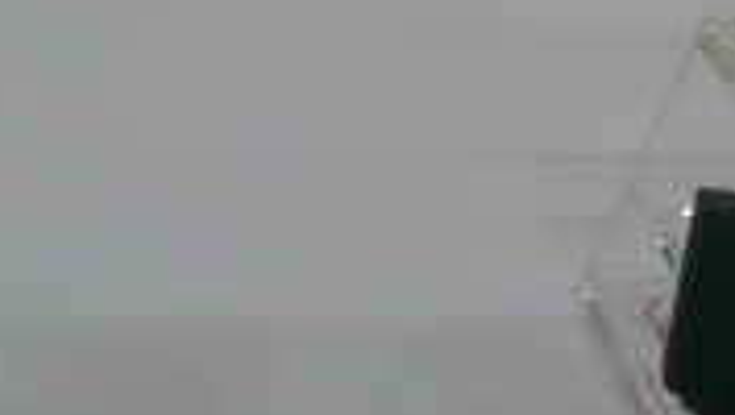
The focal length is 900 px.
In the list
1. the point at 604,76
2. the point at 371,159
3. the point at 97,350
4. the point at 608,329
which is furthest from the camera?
the point at 604,76

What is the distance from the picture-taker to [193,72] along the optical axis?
26.4 centimetres

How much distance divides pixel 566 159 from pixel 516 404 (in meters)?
0.085

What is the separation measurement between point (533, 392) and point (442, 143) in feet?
0.267

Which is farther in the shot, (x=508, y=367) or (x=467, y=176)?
(x=467, y=176)

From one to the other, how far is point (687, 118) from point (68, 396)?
194 millimetres

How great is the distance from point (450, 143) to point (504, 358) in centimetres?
7.3

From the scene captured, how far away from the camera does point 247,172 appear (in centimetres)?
23.5

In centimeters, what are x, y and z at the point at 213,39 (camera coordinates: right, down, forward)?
(-4.8, -5.2, 27.7)

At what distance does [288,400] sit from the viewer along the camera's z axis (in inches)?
7.39

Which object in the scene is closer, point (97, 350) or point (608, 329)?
point (97, 350)

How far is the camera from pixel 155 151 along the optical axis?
23.6cm

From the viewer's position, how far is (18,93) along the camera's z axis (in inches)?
9.65

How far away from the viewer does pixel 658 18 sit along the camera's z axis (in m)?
0.319

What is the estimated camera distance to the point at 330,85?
0.881ft

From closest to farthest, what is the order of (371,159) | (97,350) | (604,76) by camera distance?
1. (97,350)
2. (371,159)
3. (604,76)

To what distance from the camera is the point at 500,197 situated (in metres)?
0.244

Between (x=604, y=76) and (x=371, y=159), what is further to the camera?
(x=604, y=76)

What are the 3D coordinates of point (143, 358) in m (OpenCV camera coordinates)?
(-0.048, 0.033, 0.188)

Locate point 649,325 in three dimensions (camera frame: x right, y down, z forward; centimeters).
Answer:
(6.0, 2.6, 21.3)

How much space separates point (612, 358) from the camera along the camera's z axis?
21.0cm

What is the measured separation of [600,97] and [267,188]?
10.8cm

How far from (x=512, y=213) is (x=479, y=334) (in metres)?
0.042
